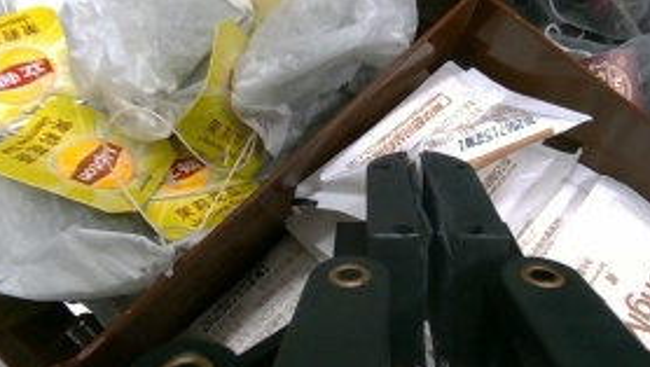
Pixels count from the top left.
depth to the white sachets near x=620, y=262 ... 11.8 centimetres
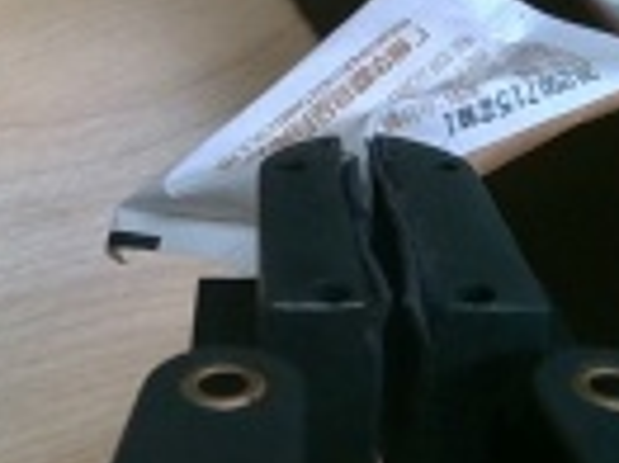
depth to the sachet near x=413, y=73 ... 11.4 centimetres
